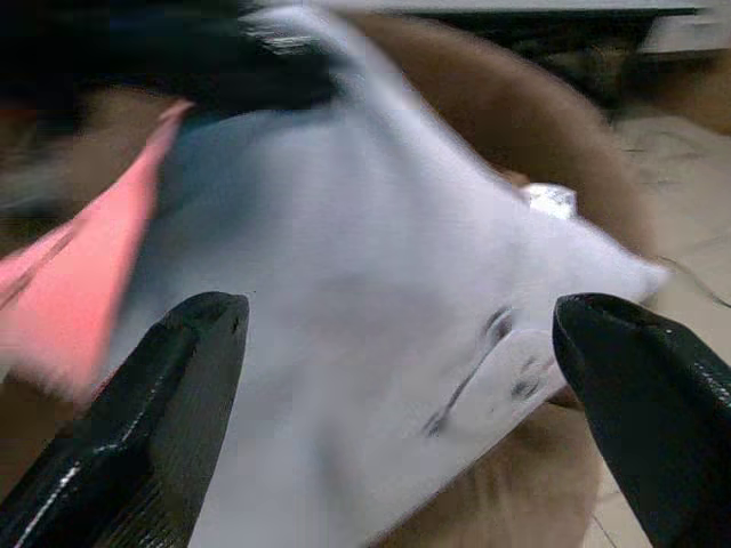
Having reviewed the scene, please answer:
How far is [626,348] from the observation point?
0.079 meters

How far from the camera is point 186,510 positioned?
7.3cm

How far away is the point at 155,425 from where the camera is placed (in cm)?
6.1

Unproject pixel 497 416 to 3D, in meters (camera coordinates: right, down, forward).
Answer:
(0.067, 0.072, 0.233)

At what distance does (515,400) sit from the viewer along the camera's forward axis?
0.231 meters

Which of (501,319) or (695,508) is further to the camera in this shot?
(501,319)

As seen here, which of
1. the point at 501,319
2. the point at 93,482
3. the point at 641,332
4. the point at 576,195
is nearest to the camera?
the point at 93,482

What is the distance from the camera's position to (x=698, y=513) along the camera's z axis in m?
0.068

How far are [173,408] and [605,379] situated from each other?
0.075 metres

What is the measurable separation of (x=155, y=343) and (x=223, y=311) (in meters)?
0.016

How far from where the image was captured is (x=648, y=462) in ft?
0.248

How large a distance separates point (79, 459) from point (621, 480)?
87mm

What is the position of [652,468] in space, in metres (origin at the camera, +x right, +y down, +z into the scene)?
(0.046, 0.032, 0.075)

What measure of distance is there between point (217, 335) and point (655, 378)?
7.3cm

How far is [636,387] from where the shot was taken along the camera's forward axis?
77 mm

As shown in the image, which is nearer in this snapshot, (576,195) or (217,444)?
(217,444)

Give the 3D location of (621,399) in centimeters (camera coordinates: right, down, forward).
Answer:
(4.6, 2.2, 8.2)

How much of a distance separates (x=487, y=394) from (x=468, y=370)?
0.053 feet

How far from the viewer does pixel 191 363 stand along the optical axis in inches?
2.81

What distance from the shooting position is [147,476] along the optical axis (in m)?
0.061

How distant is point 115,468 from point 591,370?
82 millimetres

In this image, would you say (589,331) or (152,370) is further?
(589,331)

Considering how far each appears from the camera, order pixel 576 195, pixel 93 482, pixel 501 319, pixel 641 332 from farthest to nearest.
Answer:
pixel 576 195 → pixel 501 319 → pixel 641 332 → pixel 93 482
